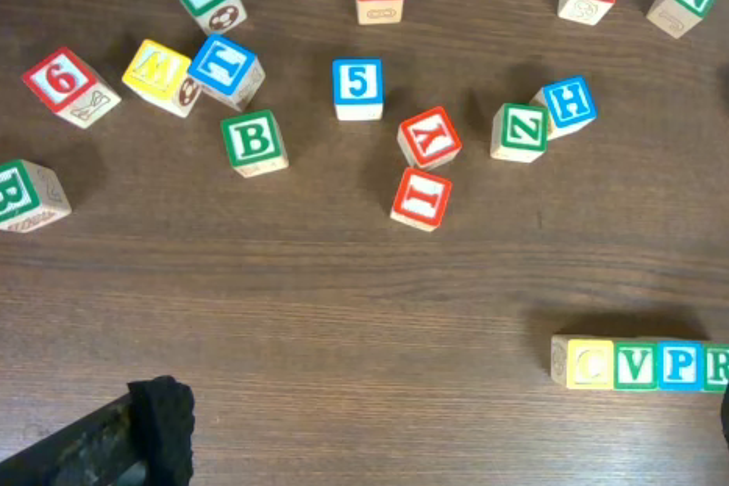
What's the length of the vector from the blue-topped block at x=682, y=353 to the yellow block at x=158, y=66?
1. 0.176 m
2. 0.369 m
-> 2
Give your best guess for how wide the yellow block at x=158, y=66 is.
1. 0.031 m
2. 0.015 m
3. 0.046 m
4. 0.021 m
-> 1
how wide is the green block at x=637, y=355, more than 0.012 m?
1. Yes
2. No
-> 1
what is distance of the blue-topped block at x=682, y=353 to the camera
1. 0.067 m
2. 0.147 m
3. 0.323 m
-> 3
